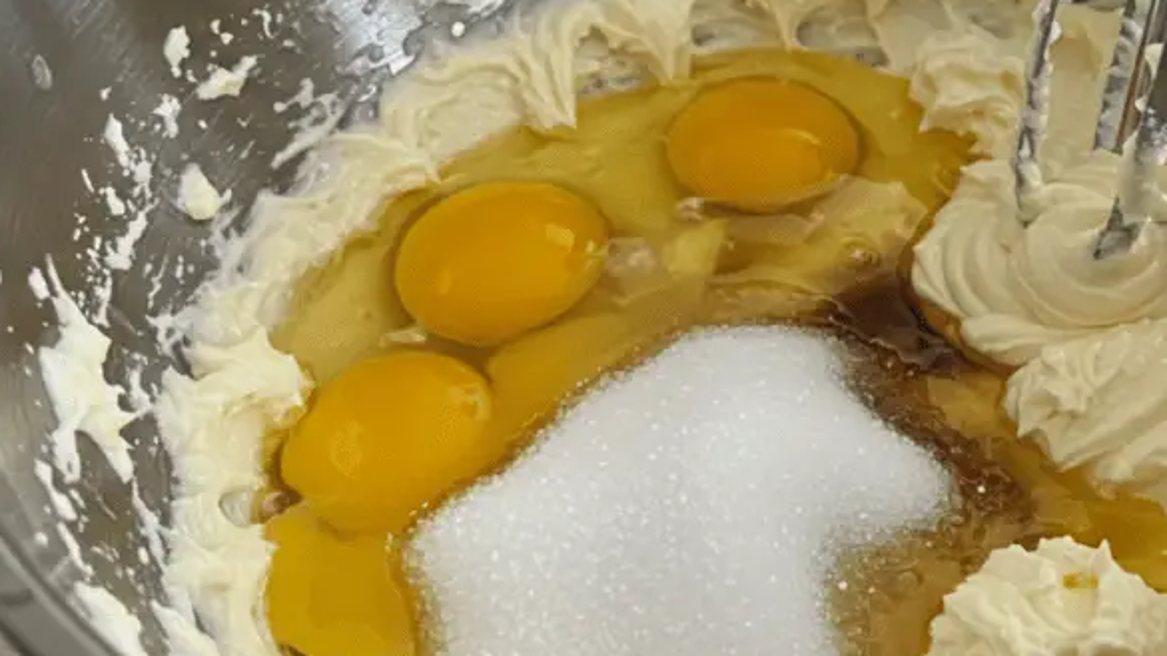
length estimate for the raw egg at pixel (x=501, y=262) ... 0.04 m
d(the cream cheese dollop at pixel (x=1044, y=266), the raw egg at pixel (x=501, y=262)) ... 0.10 m
